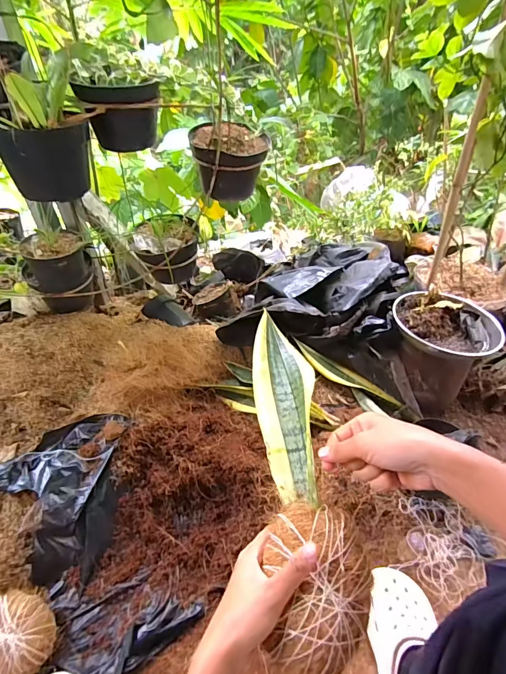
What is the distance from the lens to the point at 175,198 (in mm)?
1324

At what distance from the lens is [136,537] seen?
2.466 ft

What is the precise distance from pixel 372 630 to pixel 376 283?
0.780 meters

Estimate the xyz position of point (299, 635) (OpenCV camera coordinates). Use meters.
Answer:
(0.037, 0.237, 0.308)

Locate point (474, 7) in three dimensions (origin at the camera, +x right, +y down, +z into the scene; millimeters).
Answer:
(413, -614, 723)

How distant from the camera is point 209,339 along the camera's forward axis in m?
1.069

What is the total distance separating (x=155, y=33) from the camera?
56.3 centimetres

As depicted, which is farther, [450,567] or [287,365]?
[450,567]

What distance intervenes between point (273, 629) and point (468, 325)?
0.856m

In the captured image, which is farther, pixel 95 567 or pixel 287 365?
pixel 95 567

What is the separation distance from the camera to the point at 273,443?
0.424 meters

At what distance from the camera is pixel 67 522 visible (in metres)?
0.729

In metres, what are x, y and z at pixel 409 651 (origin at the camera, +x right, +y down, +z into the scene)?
(0.220, 0.442, 0.544)

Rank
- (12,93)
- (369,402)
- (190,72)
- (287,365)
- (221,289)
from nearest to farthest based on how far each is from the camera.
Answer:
(287,365), (12,93), (190,72), (369,402), (221,289)

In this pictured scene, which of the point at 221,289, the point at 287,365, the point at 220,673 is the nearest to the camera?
the point at 220,673

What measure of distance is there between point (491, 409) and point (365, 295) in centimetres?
46.6

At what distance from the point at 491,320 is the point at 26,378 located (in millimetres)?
1116

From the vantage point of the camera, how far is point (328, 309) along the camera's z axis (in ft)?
3.487

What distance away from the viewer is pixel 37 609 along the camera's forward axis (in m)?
0.637

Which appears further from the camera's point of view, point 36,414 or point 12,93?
point 36,414

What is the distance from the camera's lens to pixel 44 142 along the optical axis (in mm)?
686

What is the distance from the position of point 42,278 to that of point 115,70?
1.697ft

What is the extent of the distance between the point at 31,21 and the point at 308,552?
1405 millimetres
